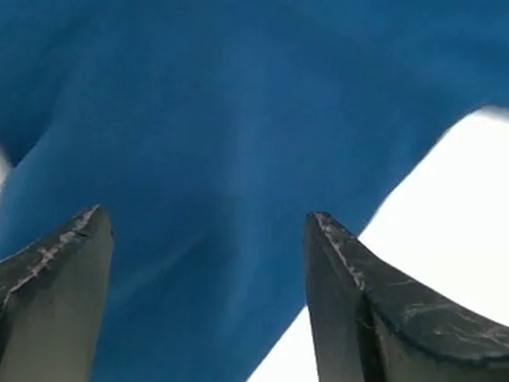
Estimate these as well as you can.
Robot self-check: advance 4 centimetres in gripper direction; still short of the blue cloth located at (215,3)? yes
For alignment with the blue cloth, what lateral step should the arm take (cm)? right by 0.1 centimetres
